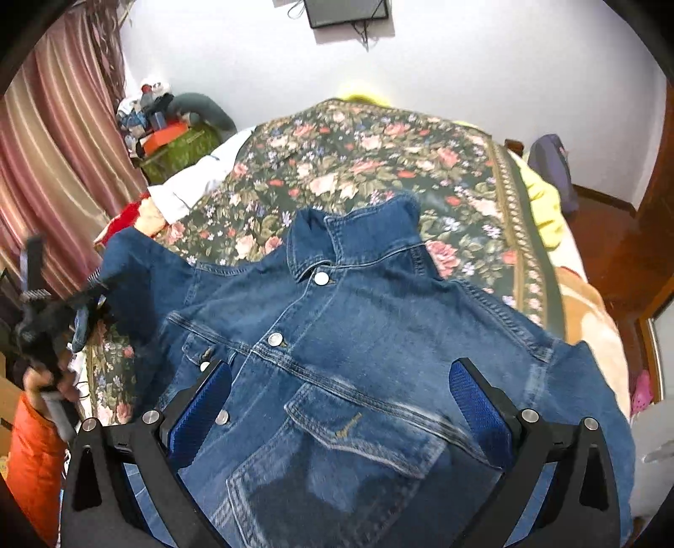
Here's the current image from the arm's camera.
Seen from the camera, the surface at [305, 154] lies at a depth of 57.9 centimeters.
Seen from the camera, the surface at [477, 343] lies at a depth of 20.5 centimeters.
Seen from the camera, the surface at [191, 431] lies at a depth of 6.8 centimeters.
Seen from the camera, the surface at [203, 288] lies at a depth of 36.4 centimeters.
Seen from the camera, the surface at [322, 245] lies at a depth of 33.8 centimeters.
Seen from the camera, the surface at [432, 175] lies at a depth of 38.0 centimeters.
